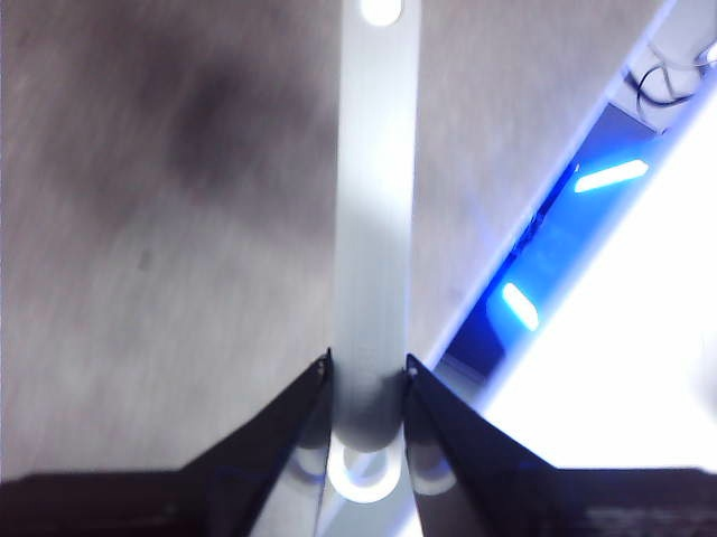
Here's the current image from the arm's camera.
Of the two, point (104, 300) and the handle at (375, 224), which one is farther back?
Point (104, 300)
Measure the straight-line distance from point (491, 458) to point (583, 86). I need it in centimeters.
~21.5 cm
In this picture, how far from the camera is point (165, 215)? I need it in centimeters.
~25.4 cm
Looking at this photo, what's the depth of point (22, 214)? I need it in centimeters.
~25.5 cm
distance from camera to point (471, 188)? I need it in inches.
~9.8 in
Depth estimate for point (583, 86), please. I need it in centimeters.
~24.1 cm
